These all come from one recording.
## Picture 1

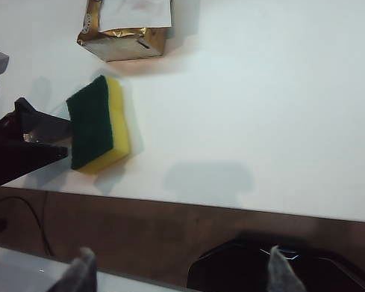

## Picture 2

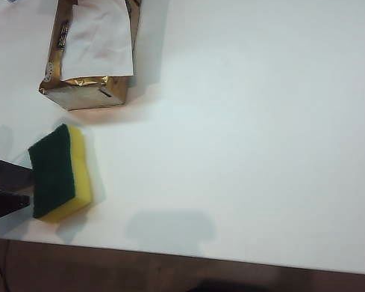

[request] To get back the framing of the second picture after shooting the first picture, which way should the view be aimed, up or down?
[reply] up
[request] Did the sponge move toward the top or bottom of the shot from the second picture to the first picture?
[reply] top
